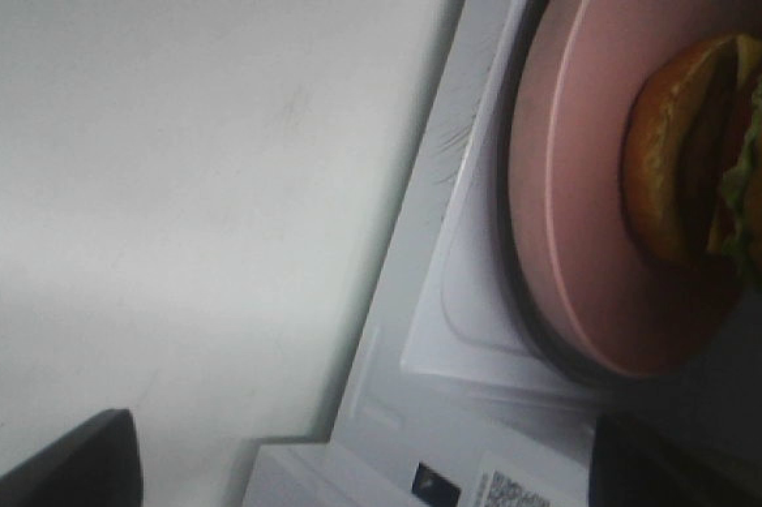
hmm, the burger... left of my hand or right?
Answer:
Right
How much further along its pointing direction must the tool tip go to reach the level of the burger?
Answer:
About 0.197 metres
Would you say the end effector should go up or down, in its camera view, to point directly at the burger?
Answer:
Up
